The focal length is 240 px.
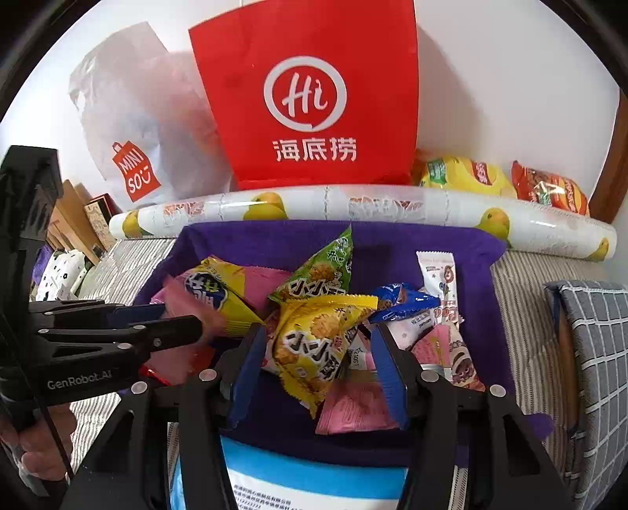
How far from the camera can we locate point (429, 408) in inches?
2.38

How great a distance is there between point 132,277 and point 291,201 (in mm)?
264

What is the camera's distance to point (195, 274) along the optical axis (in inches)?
6.68

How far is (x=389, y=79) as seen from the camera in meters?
0.165

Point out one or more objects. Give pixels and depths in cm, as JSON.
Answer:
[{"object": "yellow snack packet", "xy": [314, 345], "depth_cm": 14.2}]

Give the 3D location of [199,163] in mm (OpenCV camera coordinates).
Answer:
(-161, -140, 277)

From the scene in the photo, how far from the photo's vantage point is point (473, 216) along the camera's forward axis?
8.14 inches

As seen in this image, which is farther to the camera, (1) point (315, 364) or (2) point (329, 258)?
(2) point (329, 258)

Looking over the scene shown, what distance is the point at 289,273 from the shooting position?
23.2cm

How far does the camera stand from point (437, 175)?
262mm

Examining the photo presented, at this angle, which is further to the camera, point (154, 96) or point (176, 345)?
point (154, 96)

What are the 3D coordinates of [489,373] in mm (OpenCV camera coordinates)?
(125, 78, 132)

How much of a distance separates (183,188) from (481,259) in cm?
36.5

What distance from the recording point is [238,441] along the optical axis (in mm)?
104

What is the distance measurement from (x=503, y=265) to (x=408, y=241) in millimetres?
131

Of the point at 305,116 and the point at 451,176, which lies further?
the point at 451,176

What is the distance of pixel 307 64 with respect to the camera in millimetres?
166

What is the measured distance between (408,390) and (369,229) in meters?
0.182
